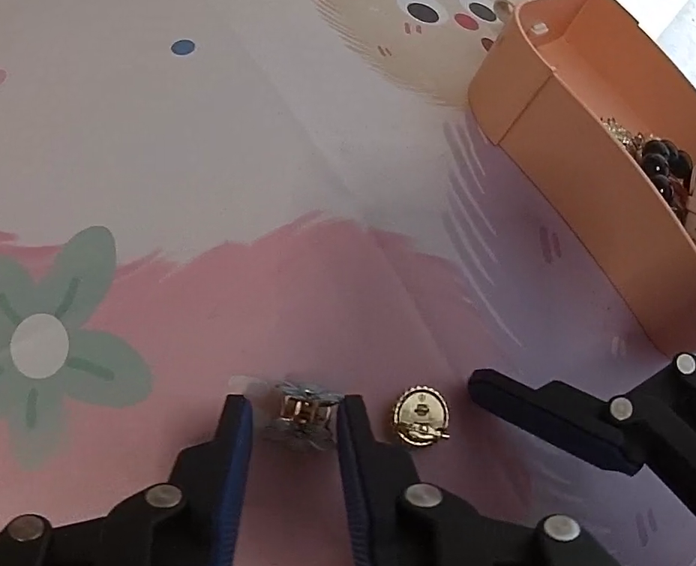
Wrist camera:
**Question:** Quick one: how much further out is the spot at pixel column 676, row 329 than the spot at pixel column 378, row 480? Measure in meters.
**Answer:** 0.077

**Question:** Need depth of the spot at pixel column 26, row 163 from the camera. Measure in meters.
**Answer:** 0.145

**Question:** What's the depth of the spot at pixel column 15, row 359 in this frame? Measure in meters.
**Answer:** 0.121

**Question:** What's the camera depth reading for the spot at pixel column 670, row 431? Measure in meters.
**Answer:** 0.098

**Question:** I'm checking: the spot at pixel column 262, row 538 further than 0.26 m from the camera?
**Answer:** no

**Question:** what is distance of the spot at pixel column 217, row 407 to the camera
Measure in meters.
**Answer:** 0.133

